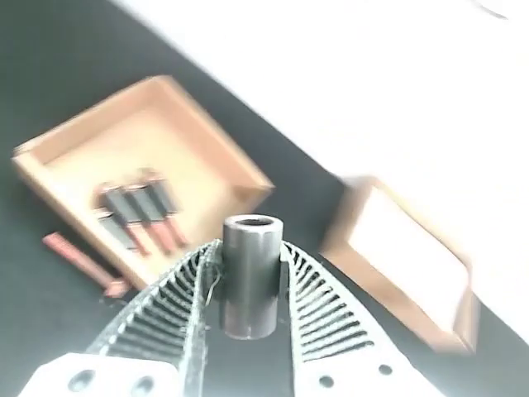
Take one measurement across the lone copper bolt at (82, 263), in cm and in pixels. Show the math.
Actual span: about 8.1 cm
Endpoints: (44, 237), (124, 293)
Span in the image = sqrt((124 - 44)^2 + (293 - 237)^2) = 98 px
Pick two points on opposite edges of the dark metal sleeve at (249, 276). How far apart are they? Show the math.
Actual span: about 2.0 cm
Endpoints: (221, 274), (280, 279)
Span in the image = sqrt((280 - 221)^2 + (279 - 274)^2) = 59 px
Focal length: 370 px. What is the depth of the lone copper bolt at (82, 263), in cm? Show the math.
Distance = focal length * actual span / span in the image = 370 * 8.1 / 98 = 30.6 cm
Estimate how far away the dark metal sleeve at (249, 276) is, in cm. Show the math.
Distance = focal length * actual span / span in the image = 370 * 2.0 / 59 = 12.5 cm
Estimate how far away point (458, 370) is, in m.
0.50
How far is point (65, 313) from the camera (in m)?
0.30
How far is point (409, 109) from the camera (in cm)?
40.4
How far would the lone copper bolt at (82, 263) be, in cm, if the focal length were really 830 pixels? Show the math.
Distance = focal length * actual span / span in the image = 830 * 8.1 / 98 = 68.6 cm
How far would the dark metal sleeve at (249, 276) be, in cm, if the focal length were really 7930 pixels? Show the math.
Distance = focal length * actual span / span in the image = 7930 * 2.0 / 59 = 268.8 cm
